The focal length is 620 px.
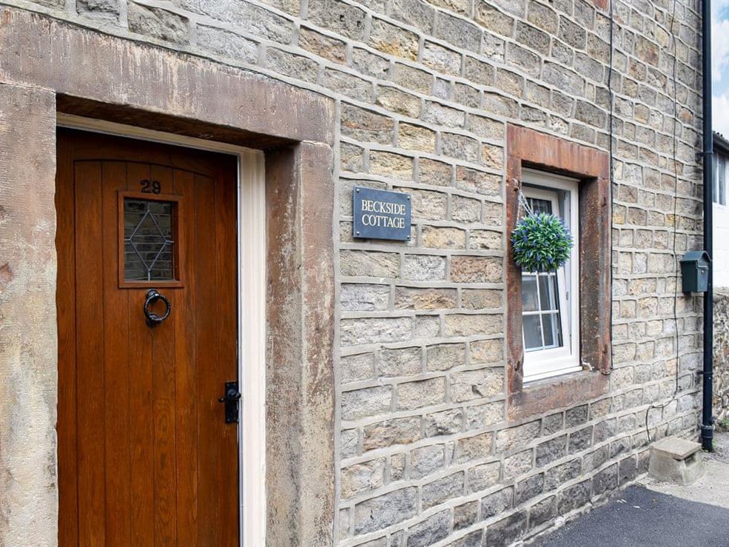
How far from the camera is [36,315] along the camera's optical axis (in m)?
1.98

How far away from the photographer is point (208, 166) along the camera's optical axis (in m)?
2.77

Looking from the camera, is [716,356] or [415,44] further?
[716,356]

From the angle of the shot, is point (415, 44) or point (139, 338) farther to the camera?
point (415, 44)

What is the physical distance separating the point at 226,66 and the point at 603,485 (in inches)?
157

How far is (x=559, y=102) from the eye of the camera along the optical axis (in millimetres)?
4210

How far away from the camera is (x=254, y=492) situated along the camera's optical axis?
286 cm

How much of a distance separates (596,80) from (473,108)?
5.11 feet

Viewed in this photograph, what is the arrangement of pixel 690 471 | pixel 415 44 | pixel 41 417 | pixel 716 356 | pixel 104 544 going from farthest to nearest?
pixel 716 356
pixel 690 471
pixel 415 44
pixel 104 544
pixel 41 417

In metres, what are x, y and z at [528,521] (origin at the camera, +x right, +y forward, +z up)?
(1.03, 3.90, -1.56)

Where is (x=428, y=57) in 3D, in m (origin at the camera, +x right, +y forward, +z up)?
(0.34, 3.29, 1.15)

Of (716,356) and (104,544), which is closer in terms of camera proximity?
(104,544)

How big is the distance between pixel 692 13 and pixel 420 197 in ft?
14.1

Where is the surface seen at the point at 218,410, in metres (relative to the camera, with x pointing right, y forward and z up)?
(-0.66, 2.81, -0.62)

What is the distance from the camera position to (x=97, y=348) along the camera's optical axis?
244 cm

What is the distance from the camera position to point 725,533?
408cm

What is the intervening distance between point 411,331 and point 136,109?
170cm

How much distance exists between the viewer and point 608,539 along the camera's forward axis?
3.99m

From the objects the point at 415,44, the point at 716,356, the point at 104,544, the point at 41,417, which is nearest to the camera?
the point at 41,417

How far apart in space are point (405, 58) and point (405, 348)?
148 centimetres

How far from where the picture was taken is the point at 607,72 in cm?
467

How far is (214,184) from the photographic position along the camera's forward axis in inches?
110

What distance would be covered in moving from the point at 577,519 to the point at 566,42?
10.9 feet
